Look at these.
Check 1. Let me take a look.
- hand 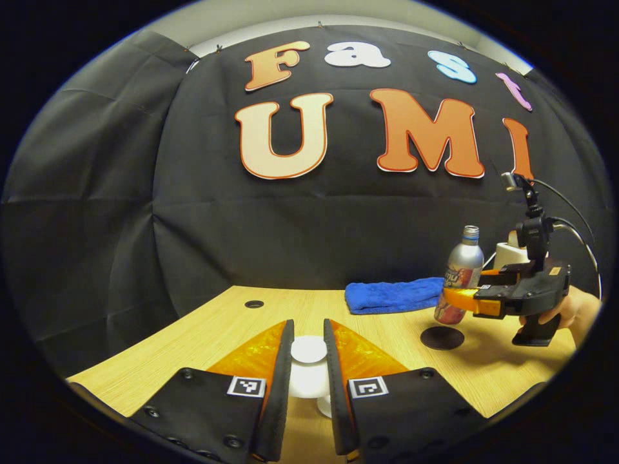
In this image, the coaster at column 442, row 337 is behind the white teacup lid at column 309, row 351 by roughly 0.187 m.
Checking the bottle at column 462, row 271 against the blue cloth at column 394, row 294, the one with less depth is the bottle.
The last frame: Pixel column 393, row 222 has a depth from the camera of 0.565 m.
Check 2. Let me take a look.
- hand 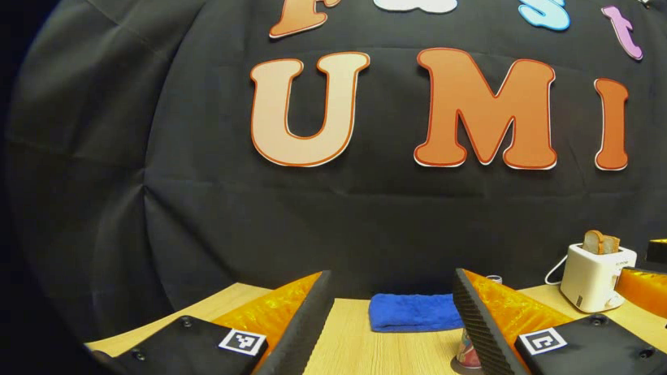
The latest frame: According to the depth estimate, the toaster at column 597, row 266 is 0.289 m from the camera.
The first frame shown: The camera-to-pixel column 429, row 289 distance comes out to 0.468 m.
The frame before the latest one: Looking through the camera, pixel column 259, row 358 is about 0.087 m away.
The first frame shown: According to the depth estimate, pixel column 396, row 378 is 0.060 m from the camera.
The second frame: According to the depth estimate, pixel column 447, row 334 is 0.403 m from the camera.
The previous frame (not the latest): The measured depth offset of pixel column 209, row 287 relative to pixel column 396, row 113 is 0.202 m.
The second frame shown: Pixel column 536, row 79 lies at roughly 0.433 m from the camera.
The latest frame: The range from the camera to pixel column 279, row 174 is 0.640 m.
